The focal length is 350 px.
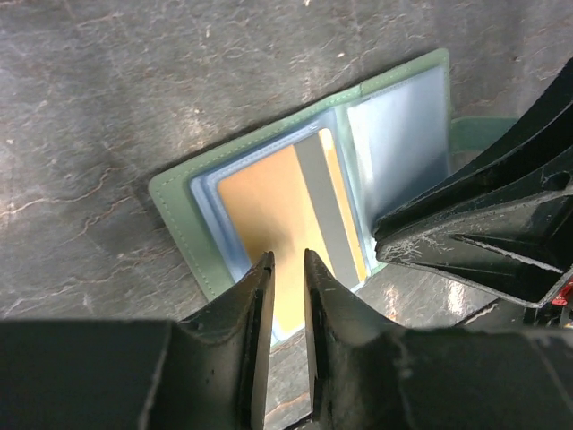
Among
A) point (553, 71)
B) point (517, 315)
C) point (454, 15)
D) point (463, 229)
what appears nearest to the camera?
point (463, 229)

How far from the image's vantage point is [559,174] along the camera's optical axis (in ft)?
0.448

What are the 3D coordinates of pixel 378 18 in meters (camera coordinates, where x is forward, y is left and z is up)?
(0.160, -0.040, 0.091)

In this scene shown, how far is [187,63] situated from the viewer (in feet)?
0.407

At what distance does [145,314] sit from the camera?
0.141 meters

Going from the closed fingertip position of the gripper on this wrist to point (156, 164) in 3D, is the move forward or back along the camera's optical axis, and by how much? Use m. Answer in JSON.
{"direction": "back", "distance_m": 0.021}

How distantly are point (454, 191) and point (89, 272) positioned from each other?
0.163m

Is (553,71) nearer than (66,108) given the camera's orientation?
No

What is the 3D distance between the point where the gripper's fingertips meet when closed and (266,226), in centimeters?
1.8

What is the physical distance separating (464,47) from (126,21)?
17.3 cm

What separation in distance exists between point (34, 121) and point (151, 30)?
0.047 m

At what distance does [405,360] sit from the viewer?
31mm

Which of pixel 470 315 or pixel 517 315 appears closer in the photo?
pixel 470 315

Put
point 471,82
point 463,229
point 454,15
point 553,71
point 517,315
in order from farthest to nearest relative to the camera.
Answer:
1. point 517,315
2. point 553,71
3. point 471,82
4. point 454,15
5. point 463,229

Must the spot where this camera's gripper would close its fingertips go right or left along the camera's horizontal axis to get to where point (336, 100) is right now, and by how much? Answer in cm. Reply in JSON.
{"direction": "right", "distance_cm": 2.2}

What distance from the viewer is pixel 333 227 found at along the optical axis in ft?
0.557

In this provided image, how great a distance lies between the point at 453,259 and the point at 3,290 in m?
0.183

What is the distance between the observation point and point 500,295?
0.170 m

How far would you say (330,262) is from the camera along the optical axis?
176 millimetres

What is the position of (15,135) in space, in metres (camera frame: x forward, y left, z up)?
(0.105, 0.084, 0.024)

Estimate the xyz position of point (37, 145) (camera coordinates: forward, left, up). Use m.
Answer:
(0.108, 0.080, 0.022)

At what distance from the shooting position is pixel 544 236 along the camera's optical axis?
0.527 ft

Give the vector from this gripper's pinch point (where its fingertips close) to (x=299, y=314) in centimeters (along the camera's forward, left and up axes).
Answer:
(2.7, -0.6, -3.0)

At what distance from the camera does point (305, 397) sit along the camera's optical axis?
20.6 cm

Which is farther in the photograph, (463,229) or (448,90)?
(448,90)

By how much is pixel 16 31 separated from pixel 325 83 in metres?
0.109

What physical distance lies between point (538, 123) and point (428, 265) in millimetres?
81
